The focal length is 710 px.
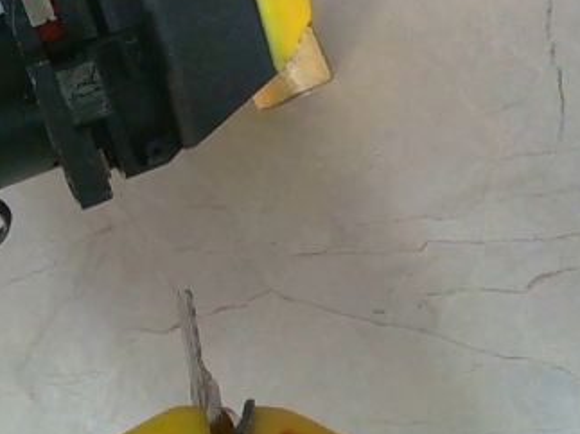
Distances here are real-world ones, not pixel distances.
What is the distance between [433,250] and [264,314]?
0.068 m

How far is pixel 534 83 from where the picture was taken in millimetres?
231

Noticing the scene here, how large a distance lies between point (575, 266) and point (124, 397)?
0.599 feet

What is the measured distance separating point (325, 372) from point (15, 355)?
159mm

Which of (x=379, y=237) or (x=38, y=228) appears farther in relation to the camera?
(x=38, y=228)

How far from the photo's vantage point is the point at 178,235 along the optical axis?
28.8cm

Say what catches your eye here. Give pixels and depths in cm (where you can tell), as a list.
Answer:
- small brass padlock (298, 78): 25.7 cm
- slim silver key (198, 355)

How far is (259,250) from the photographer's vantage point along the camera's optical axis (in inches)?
10.69

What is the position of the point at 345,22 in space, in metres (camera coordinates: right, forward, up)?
(0.020, 0.261, 0.072)

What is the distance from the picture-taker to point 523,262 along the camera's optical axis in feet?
0.754

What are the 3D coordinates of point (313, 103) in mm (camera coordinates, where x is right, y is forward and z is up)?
(8, 265, 43)

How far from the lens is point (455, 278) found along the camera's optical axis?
0.239m

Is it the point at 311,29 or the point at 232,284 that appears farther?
the point at 232,284

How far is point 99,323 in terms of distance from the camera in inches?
11.98

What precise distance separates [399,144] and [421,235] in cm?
3.3

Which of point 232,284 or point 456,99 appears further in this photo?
point 232,284

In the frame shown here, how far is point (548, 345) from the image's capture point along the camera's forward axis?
22.6 centimetres

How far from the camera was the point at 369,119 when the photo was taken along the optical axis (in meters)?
0.255
